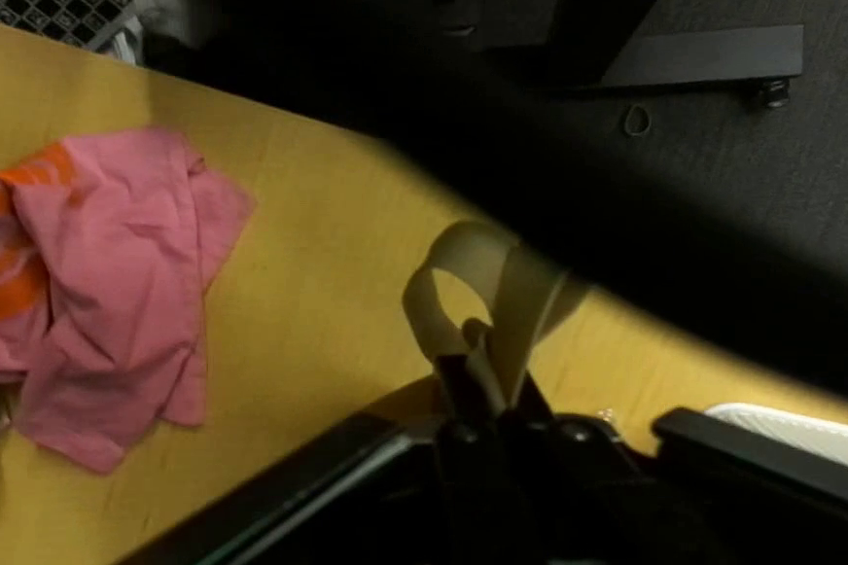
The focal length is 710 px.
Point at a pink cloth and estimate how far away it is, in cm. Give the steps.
Position in the image: (78, 256)
Opposite edges: (4, 382), (226, 179)
Apparent span = √((226 - 4)² + (382 - 179)²) = 301 px
True span ≈ 19.3 cm
Depth = focal length × true span / apparent span = 710 × 19.3 / 301 = 45.5 cm
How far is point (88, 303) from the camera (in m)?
0.423
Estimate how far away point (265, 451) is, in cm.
47.5
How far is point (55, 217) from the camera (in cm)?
40.8
